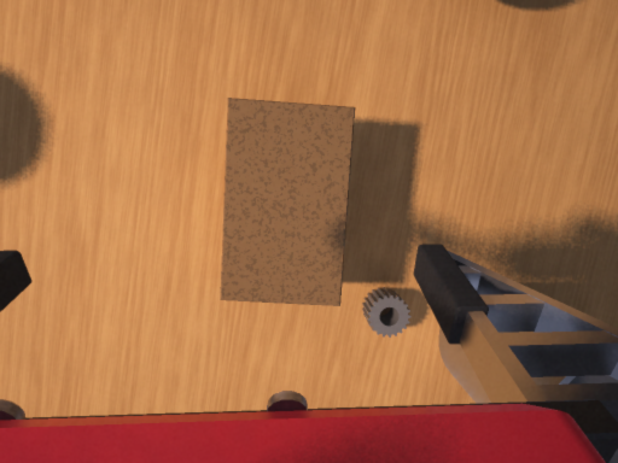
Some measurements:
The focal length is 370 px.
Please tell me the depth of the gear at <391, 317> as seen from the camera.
Looks like 9.8 in.
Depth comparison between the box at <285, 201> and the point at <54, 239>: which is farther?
The point at <54, 239>, it's more distant.
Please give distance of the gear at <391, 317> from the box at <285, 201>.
About 4.5 in apart.
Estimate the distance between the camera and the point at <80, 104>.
9.3 in, roughly.
